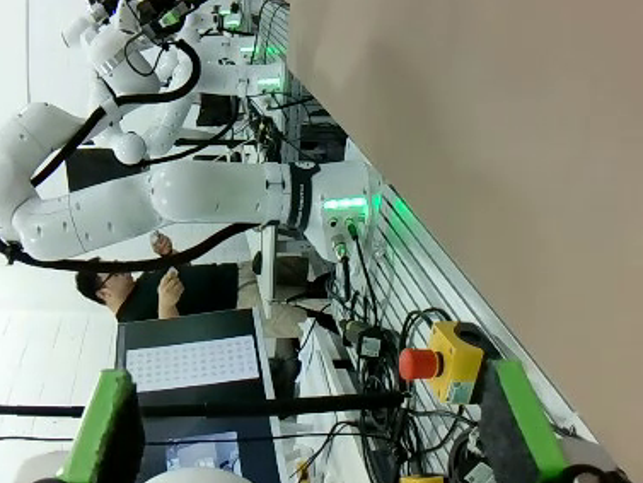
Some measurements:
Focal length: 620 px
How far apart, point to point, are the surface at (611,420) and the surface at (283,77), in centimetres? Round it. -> about 207 centimetres
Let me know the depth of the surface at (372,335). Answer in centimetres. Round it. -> about 103 centimetres
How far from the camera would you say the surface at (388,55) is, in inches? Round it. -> about 24 inches
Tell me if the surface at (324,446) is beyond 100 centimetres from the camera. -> yes
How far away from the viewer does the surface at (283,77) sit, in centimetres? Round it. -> about 221 centimetres
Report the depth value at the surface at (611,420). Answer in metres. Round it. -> about 0.29 metres
